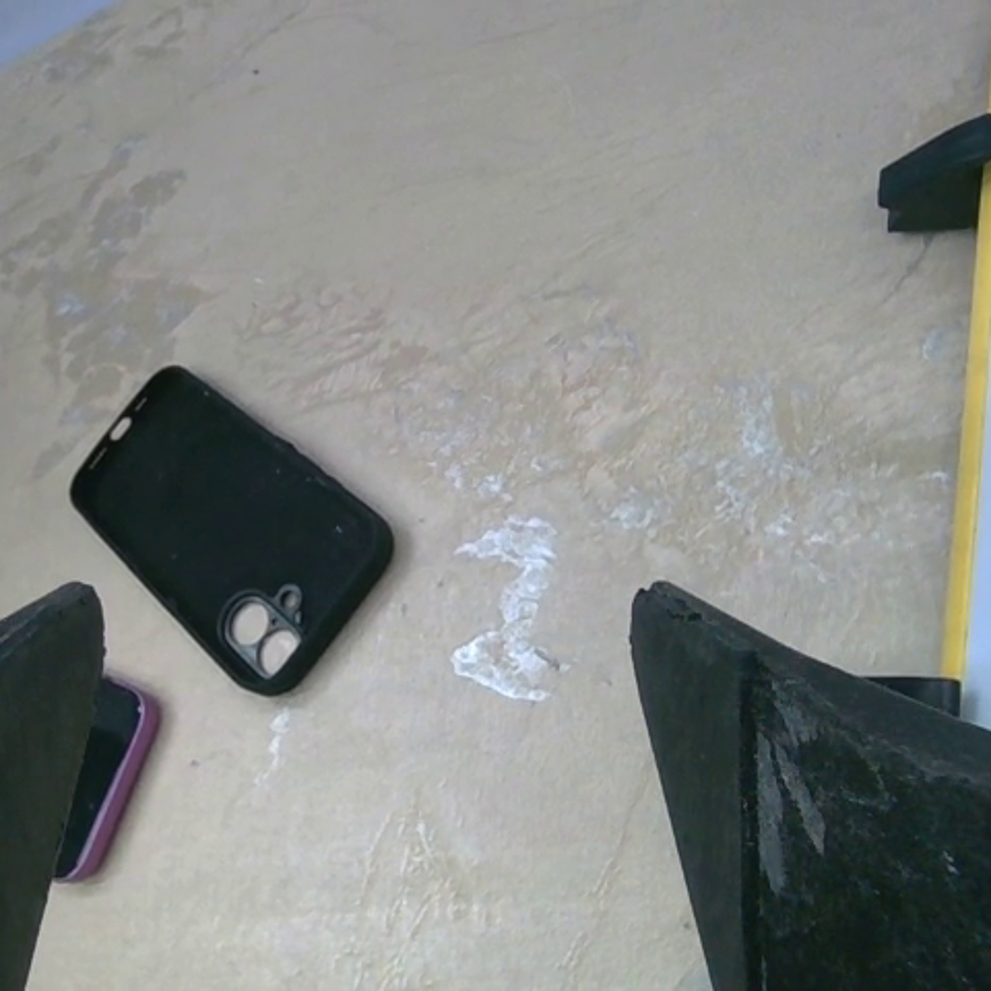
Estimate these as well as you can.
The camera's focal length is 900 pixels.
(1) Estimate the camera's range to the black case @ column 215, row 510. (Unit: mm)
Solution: 346mm.
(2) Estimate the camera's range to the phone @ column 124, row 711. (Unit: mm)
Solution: 324mm.
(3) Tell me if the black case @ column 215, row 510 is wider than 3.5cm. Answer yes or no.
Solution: Yes.
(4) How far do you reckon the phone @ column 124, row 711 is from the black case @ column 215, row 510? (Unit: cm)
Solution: 8.1cm.
